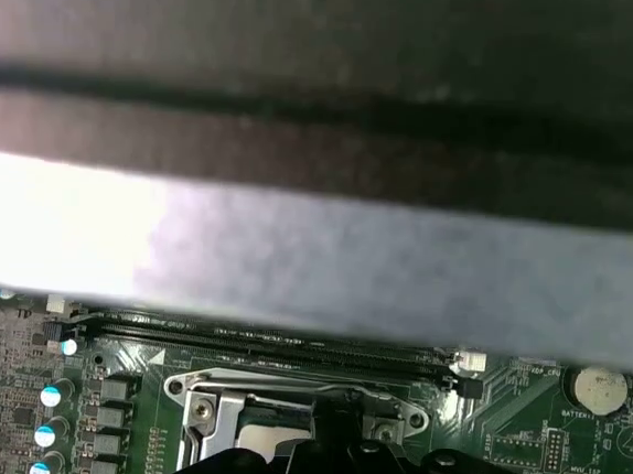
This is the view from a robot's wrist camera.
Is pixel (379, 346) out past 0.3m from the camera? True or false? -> False
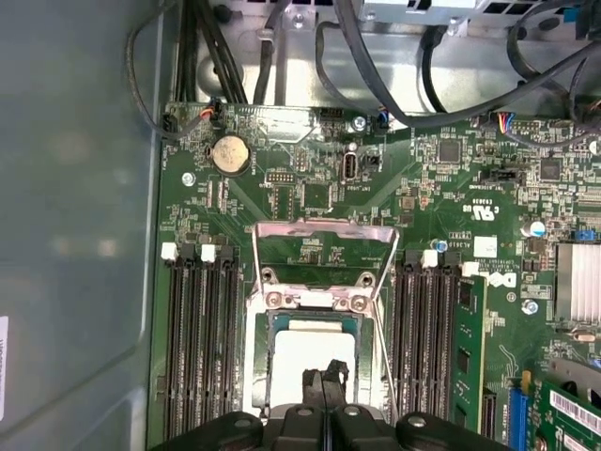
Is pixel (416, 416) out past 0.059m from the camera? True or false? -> True
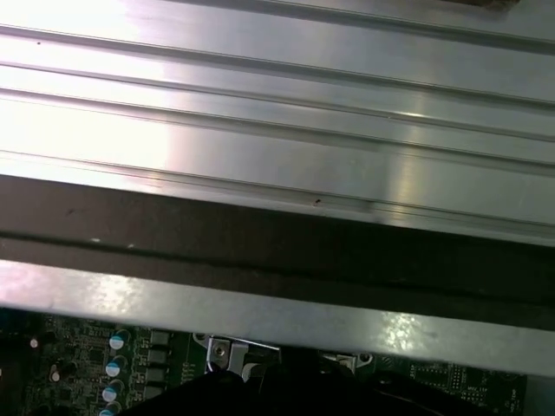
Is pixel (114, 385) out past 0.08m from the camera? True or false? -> True
